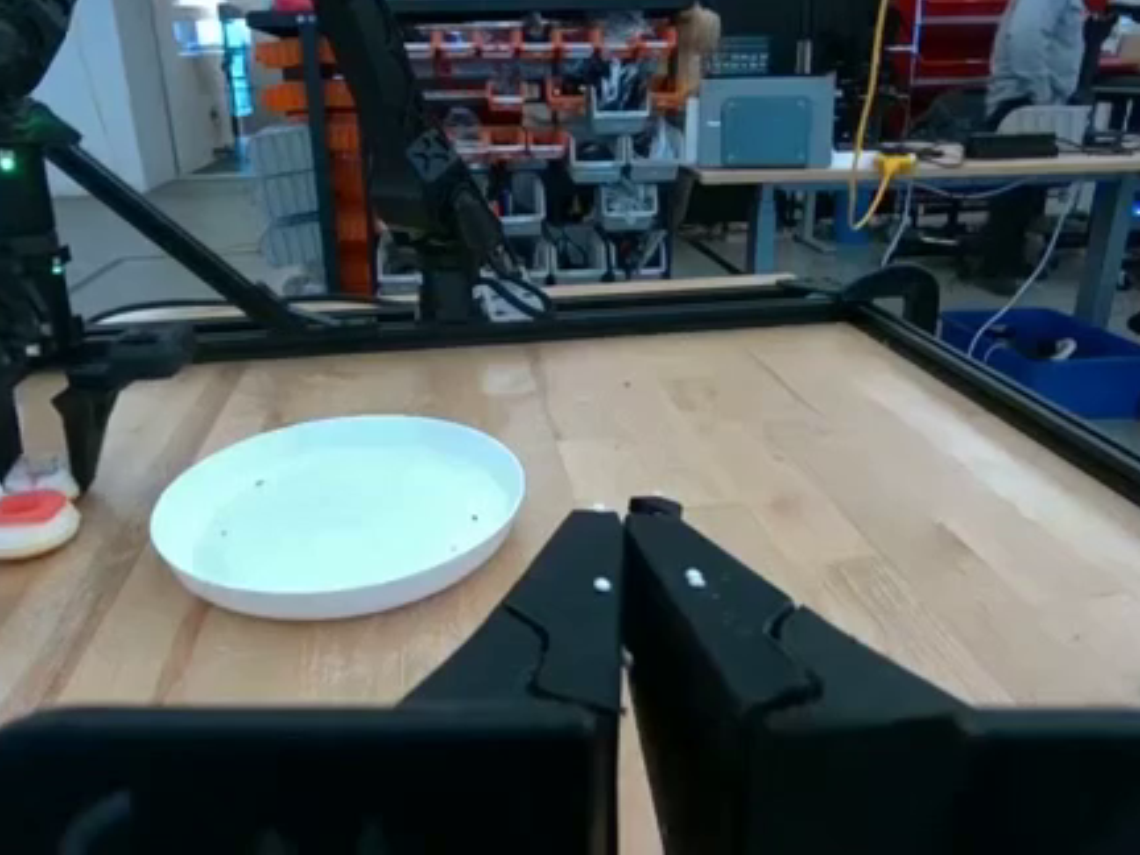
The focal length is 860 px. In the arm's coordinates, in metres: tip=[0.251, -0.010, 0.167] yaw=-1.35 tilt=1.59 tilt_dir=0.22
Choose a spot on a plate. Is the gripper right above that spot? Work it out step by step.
Plate: pixel (339, 513)
Where the gripper would land: below the image
Gap right in the image ≈ -0.127 m
Gap up in the image ≈ 0.325 m
Image right, in the arm's axes = (cos(yaw), sin(yaw)) = (cos(-1.35), sin(-1.35)) = (0.219, -0.976)
Image up, in the arm's axes = (-sin(yaw), cos(yaw)) = (0.976, 0.219)
Move = gap right × image right + gap up × image up = -0.127 × (0.219, -0.976) + 0.325 × (0.976, 0.219) = (0.289, 0.195) m
Target = tip + move = (0.251, -0.010) + (0.289, 0.195) = (0.540, 0.185) m
Length of the move = √(0.289² + 0.195²) = 0.349 m
Lined up (within 0.02 m)? 0.349 ≥ 0.02, so no
